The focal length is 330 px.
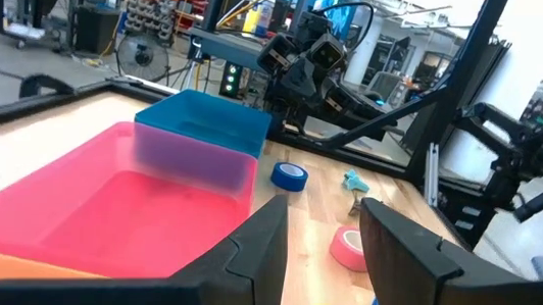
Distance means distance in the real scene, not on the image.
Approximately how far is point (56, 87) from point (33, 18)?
3617 mm

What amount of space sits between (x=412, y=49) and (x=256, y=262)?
4.507 metres

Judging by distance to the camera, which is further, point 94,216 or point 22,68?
point 22,68

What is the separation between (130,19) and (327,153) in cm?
360.3

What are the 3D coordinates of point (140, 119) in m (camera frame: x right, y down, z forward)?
(-0.180, -0.045, 0.471)

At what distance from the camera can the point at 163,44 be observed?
11.337 feet

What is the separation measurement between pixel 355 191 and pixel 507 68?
355.9 cm

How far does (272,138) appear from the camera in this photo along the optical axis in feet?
2.404

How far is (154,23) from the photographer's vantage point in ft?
11.752

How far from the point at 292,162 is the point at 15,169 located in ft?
1.329

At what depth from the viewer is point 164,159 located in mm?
454

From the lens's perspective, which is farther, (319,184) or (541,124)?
(541,124)

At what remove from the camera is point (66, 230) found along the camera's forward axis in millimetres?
339

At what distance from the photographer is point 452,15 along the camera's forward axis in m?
3.797

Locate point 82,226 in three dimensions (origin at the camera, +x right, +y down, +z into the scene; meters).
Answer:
(-0.191, 0.075, 0.347)

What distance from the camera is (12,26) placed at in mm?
3228

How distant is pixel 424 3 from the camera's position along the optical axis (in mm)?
3845

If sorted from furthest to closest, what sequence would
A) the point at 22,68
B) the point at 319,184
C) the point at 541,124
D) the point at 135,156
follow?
the point at 22,68
the point at 541,124
the point at 319,184
the point at 135,156

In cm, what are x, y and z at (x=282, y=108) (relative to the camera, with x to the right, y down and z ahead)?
(2.6, -9.8, 74.2)

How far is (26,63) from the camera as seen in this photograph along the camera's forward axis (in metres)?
2.792

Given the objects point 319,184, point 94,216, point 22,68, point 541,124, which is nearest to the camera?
point 94,216

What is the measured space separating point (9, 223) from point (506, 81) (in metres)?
4.016
